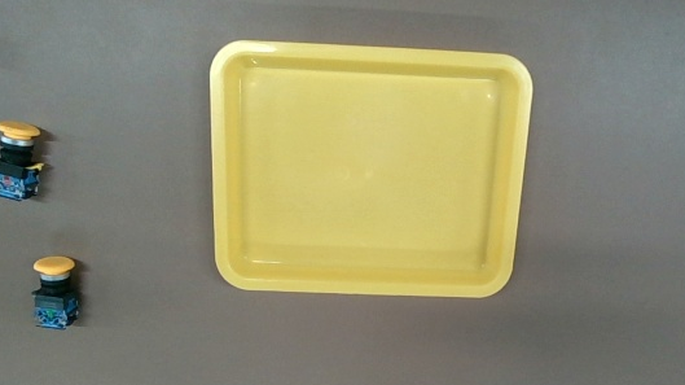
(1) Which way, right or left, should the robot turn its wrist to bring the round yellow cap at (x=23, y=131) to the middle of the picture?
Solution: Left.
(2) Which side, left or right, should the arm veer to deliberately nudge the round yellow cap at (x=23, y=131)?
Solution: Left.
